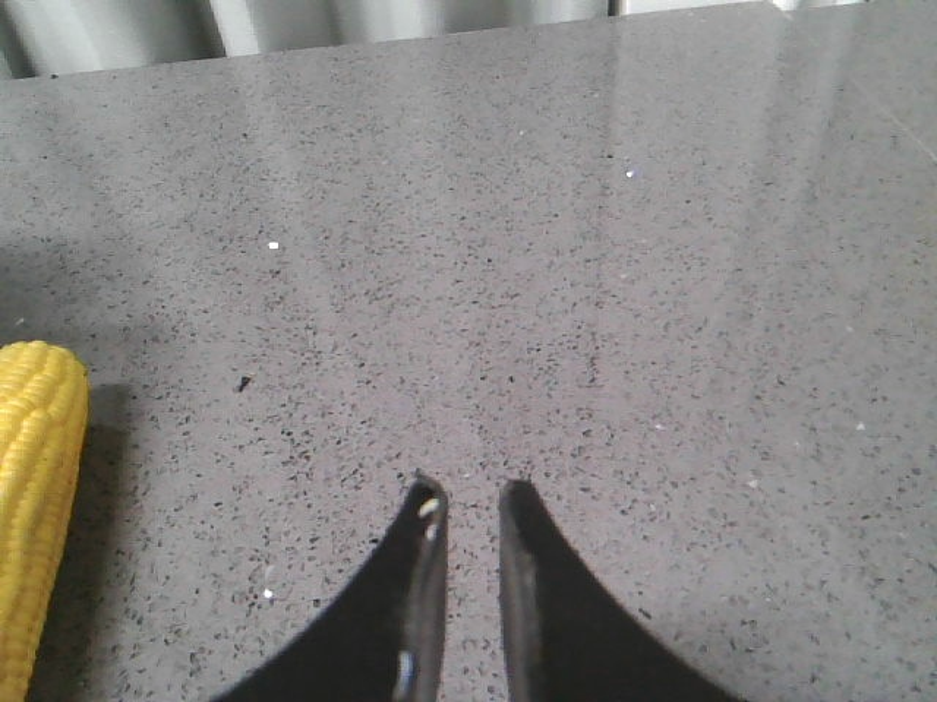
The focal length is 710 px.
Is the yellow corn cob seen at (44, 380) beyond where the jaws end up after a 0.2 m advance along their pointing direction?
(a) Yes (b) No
(b) No
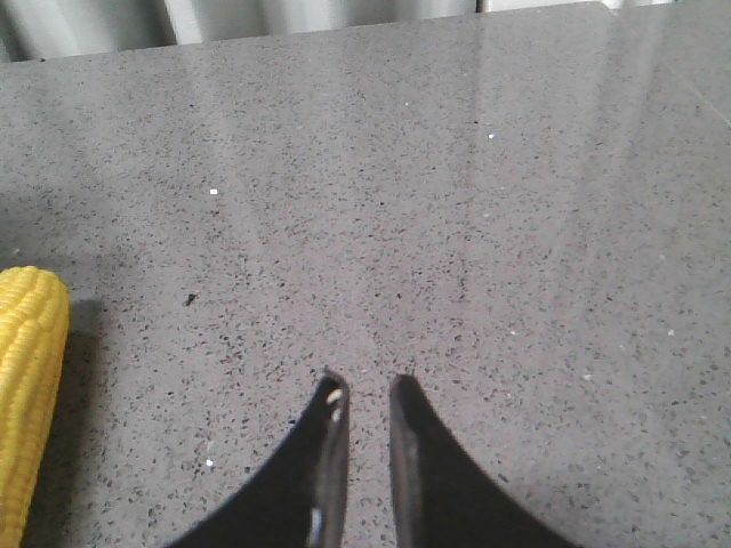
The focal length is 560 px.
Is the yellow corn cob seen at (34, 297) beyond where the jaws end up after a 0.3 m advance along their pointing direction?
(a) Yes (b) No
(b) No
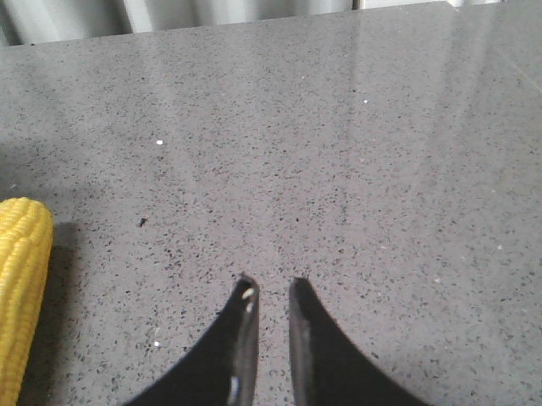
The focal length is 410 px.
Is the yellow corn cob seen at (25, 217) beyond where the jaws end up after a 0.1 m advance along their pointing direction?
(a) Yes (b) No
(a) Yes
